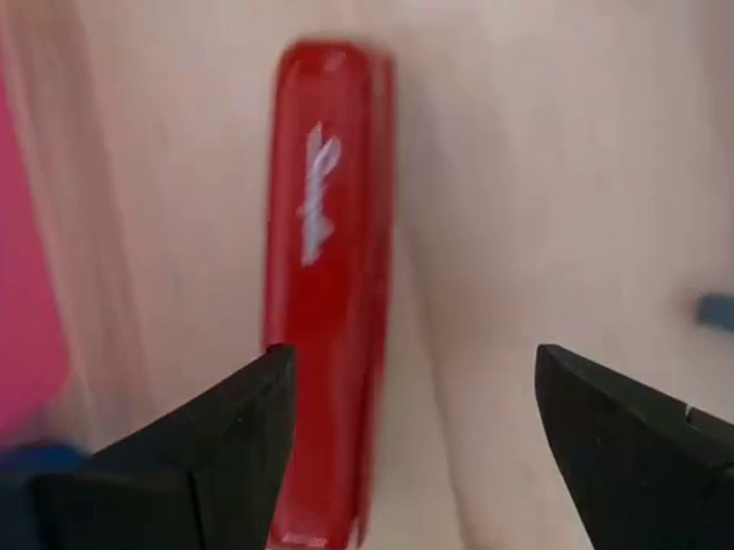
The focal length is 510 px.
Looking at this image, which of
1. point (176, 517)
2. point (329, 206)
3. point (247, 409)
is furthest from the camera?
point (329, 206)

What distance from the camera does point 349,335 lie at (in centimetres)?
14.9

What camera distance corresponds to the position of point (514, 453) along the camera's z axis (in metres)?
0.202

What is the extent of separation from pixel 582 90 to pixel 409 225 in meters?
0.084

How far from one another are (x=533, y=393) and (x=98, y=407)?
0.584ft

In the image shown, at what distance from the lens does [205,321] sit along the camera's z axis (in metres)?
0.206

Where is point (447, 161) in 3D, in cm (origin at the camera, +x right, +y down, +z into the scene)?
(3.1, -4.4, 19.9)

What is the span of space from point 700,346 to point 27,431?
0.276 m

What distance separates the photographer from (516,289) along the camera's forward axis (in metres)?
0.199

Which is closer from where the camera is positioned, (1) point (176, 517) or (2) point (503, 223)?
(1) point (176, 517)

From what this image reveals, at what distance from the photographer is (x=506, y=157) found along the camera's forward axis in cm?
19.8

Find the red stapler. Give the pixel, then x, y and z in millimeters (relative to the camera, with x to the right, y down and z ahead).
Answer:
(324, 278), at (-12, 1, 145)

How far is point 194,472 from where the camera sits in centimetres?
5.9

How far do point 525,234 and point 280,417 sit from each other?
5.42 inches

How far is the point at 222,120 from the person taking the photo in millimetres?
203

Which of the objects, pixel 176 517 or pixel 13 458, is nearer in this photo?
pixel 176 517

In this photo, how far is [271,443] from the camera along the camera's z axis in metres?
0.086

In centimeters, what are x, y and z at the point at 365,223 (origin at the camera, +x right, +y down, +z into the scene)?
(0.0, -1.5, 14.6)
